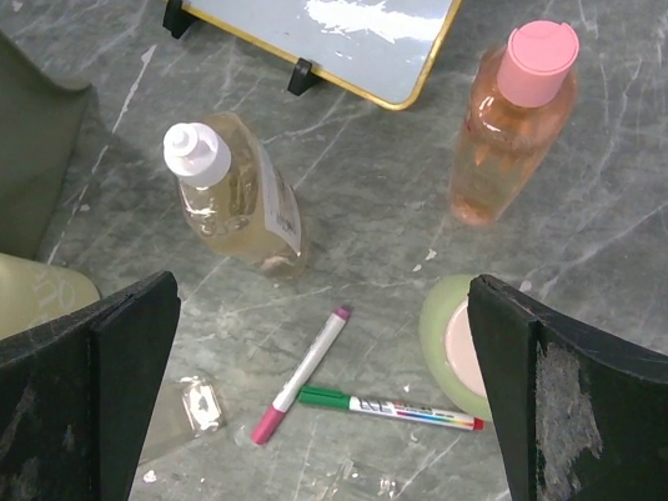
Before I do anything, I need to know how wide the pink cap at 541,51 is.
28 mm.
What distance is there between the whiteboard at 355,0 and the pink cap at 541,51?
[A] 106 mm
[B] 486 mm
[C] 227 mm
[D] 1040 mm
C
The green marker at 311,395 is how far from the pink-capped marker at 338,319?
[A] 62 mm
[B] 231 mm
[C] 119 mm
[D] 32 mm
A
If I'm looking through this camera, how far away is the green marker at 311,395?
[A] 182 mm
[B] 378 mm
B
